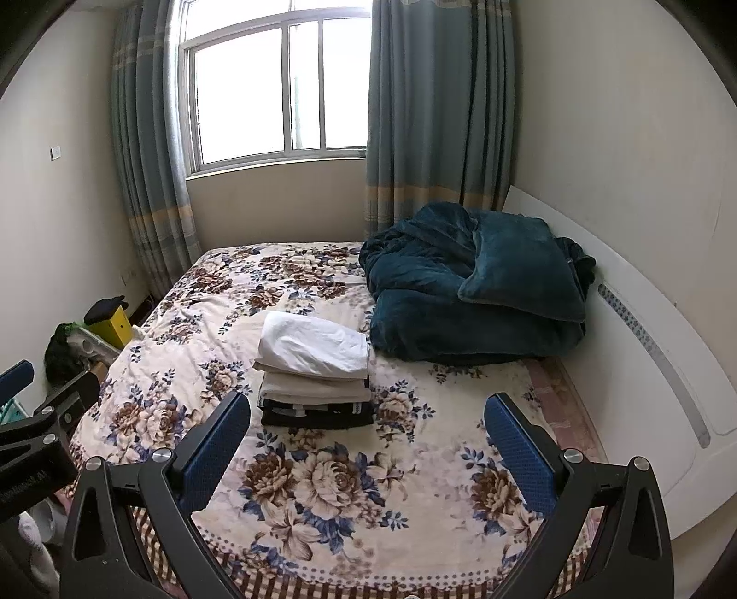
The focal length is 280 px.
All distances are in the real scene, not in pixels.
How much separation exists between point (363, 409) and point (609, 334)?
931 millimetres

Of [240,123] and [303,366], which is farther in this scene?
[240,123]

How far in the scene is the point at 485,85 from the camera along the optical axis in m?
1.535

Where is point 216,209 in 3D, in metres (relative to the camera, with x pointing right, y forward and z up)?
(-1.377, 2.204, 0.928)

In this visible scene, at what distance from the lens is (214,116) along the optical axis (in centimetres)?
198.4

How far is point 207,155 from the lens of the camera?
221.9cm

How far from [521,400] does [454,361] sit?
31.0cm

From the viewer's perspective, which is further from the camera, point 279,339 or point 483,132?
point 483,132

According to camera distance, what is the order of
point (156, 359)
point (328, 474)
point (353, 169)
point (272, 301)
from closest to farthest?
point (328, 474), point (156, 359), point (272, 301), point (353, 169)

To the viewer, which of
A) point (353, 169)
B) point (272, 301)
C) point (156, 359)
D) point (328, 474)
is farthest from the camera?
point (353, 169)

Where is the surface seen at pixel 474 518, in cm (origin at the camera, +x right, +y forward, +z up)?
(30.2, 63.2, -59.2)

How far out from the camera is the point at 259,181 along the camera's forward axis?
206.8 centimetres

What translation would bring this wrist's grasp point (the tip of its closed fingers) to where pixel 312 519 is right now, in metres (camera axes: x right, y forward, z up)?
(-0.162, 0.516, -0.545)

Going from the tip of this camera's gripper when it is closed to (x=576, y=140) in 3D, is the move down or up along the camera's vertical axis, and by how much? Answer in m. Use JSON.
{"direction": "up", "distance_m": 0.896}

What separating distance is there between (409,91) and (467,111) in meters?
0.460

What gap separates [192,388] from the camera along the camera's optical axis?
3.281 feet

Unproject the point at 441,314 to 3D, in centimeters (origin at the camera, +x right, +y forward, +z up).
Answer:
(25.2, 98.5, -0.8)

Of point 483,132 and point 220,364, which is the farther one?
point 483,132

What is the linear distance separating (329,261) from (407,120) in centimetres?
125.8

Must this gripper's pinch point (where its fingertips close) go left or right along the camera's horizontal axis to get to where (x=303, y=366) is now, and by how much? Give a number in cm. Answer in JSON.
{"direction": "left", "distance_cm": 20.3}

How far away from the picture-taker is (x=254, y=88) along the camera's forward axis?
185.1 cm

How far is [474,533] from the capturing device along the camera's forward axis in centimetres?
59.2

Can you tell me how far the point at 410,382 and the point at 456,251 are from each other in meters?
0.574

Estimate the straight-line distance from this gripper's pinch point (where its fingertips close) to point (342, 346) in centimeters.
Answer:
83.7

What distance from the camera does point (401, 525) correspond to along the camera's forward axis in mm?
633

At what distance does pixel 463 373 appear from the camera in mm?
1086

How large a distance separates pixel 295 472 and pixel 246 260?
1583mm
